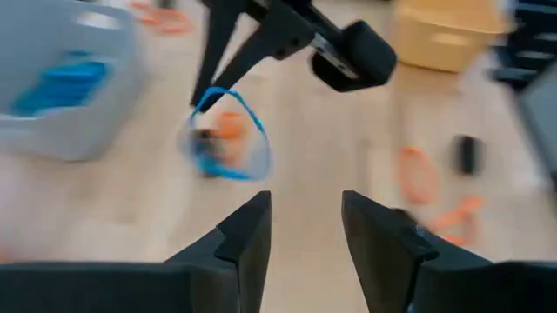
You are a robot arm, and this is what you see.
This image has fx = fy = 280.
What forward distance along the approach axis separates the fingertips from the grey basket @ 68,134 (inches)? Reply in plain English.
In the gripper's forward direction, the gap from the tips to the grey basket @ 68,134 measures 7.0 inches.
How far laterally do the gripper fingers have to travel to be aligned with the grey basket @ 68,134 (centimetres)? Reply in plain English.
The left/right gap between the gripper fingers and the grey basket @ 68,134 measures 22.6 centimetres left.
